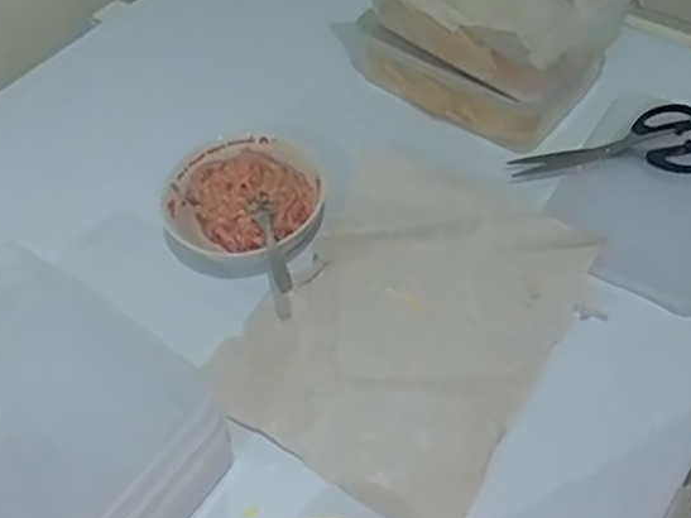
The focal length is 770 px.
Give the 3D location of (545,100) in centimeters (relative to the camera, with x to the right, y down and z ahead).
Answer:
(18.3, -14.5, 68.9)

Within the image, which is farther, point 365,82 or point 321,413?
point 365,82

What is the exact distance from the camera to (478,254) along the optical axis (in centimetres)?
66.8

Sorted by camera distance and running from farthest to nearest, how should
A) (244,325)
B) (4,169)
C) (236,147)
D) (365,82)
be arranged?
(4,169)
(365,82)
(236,147)
(244,325)

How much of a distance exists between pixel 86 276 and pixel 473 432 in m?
0.362

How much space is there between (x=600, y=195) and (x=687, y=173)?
0.083 m

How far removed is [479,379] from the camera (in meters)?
0.611

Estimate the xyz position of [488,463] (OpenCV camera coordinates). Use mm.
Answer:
(106, 151, 570)

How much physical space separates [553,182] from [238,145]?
30.3cm

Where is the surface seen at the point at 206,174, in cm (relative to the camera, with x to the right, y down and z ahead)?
(-12.9, -7.9, 72.0)

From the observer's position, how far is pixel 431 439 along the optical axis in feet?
1.949

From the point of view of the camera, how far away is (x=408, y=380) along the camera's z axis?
624 mm

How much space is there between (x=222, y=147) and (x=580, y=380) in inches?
15.42

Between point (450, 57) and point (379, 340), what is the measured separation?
284 mm

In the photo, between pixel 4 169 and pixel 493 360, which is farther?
pixel 4 169

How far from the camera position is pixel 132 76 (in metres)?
0.963

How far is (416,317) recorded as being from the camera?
65.8 centimetres

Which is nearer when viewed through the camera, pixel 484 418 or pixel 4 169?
pixel 484 418

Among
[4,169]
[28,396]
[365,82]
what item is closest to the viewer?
[28,396]

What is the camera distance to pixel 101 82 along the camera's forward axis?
955 millimetres

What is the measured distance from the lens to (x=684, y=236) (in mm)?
637

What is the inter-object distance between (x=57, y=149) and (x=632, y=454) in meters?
0.744

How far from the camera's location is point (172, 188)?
0.719 metres
